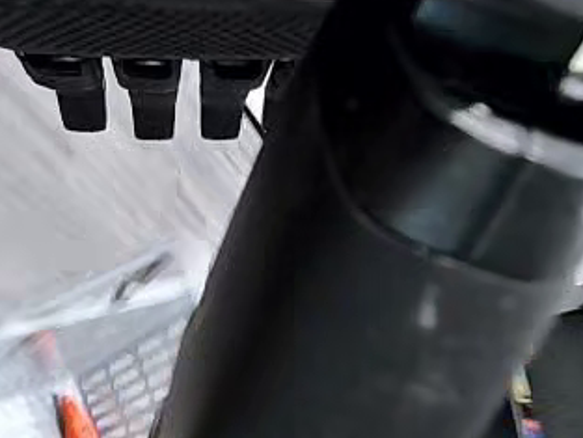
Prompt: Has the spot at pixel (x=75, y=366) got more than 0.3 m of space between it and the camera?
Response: Yes

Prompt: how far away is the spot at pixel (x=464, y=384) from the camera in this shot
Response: About 6.9 cm.

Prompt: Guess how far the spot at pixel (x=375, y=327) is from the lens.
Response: That's 6.4 cm.

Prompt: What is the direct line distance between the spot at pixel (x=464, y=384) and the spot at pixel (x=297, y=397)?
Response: Close to 1.9 cm.

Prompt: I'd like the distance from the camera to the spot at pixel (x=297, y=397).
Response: Its depth is about 7.1 cm.

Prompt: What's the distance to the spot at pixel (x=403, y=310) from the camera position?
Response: Estimated at 6.3 cm.

